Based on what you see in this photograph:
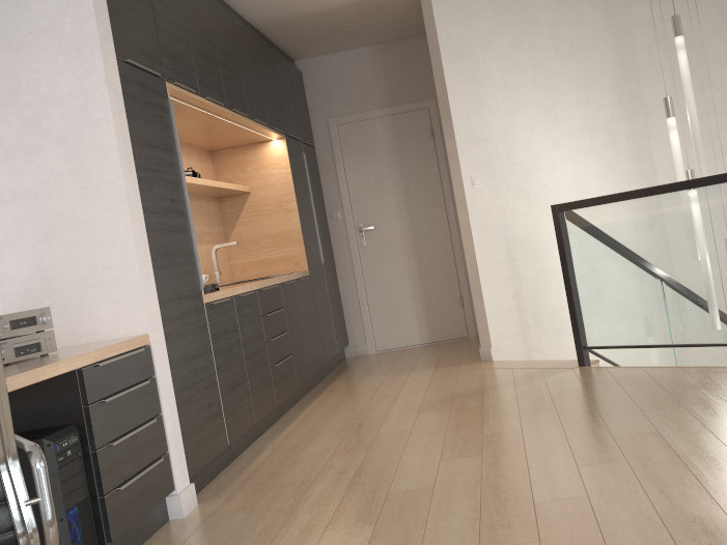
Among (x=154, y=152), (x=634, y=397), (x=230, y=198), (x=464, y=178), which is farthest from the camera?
(x=230, y=198)

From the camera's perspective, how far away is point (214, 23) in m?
5.47

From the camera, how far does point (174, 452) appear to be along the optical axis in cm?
375

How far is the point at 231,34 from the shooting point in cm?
586

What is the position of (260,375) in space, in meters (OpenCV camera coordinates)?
(-0.58, 0.58, 5.21)

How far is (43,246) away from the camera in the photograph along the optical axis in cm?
374

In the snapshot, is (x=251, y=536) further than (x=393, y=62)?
No

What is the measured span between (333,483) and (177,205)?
4.82 feet

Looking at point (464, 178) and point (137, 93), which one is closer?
point (137, 93)

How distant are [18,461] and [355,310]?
6422 millimetres

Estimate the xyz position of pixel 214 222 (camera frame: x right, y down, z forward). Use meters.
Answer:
(-1.11, -0.38, 6.85)

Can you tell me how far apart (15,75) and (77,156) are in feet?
1.40

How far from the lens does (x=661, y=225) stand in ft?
16.5

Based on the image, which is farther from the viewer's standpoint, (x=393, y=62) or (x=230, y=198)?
(x=393, y=62)

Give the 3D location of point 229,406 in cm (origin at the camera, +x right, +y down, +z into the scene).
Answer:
(-66, 66, 457)

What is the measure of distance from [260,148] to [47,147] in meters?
3.37

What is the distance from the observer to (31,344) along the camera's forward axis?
3.30 meters

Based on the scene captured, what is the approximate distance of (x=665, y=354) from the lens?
611cm

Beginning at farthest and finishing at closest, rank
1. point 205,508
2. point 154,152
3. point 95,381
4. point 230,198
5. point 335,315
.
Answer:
point 335,315 > point 230,198 > point 154,152 > point 205,508 > point 95,381

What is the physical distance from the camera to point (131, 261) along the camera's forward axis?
3.69 metres

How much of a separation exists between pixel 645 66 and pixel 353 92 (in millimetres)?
2529

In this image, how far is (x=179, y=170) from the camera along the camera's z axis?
4.40 metres

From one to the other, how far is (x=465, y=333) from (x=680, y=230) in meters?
3.35
